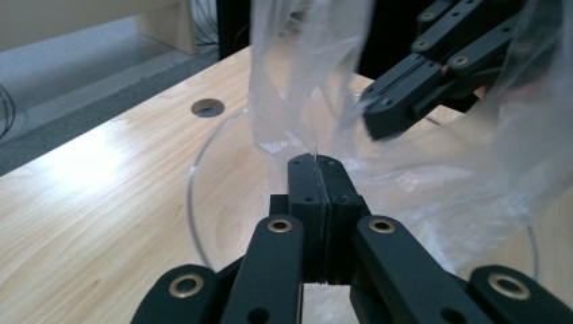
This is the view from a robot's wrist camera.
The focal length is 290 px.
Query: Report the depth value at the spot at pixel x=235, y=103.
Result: 455 millimeters
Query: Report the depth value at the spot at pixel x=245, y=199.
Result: 327 millimeters
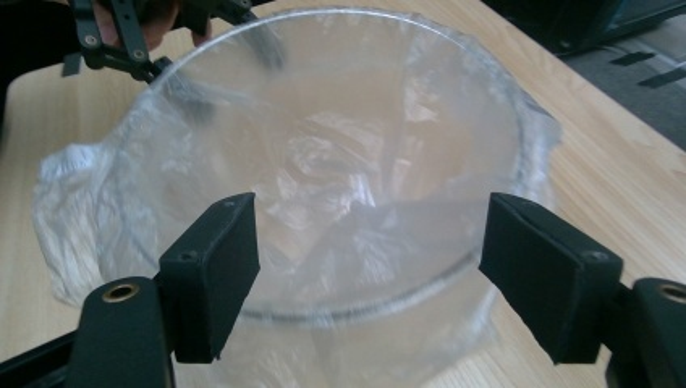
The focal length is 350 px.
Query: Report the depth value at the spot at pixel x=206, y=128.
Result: 212 millimeters
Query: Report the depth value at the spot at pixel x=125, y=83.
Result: 418 millimeters
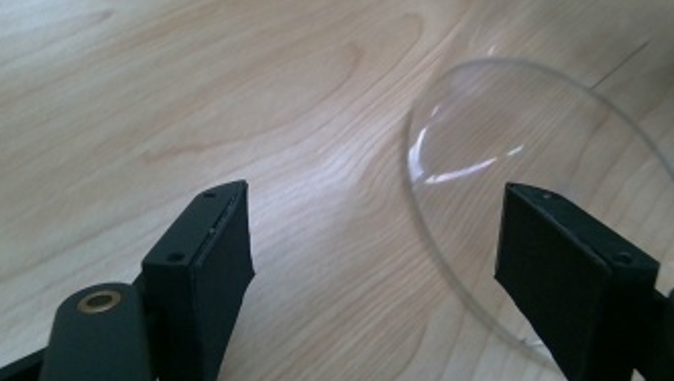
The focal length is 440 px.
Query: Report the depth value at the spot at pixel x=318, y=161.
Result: 153 millimeters
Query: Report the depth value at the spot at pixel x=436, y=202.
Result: 160 millimeters
